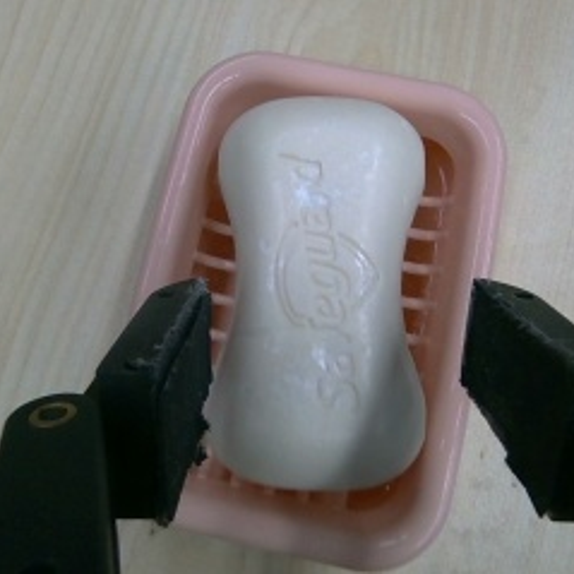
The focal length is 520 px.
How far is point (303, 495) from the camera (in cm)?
12.5
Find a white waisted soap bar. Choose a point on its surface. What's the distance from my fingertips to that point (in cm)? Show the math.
Where the fingertips would meet: pixel (337, 320), depth ~ 11.4 cm
White waisted soap bar: pixel (315, 402), depth ~ 11.0 cm
Ahead = object depth - fingertip depth = 11.0 - 11.4 = -0.4 cm
Right of the fingertips ~ -0.5 cm
Down from the fingertips ~ 1.7 cm
Straight-line distance = sqrt(ahead**2 + right**2 + down**2) = sqrt((-0.4)**2 + (-0.5)**2 + 1.7**2) = 1.8 cm
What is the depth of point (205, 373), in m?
0.11
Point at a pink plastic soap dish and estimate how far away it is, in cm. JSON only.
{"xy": [361, 529], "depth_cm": 12.1}
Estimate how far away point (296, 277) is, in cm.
11.2
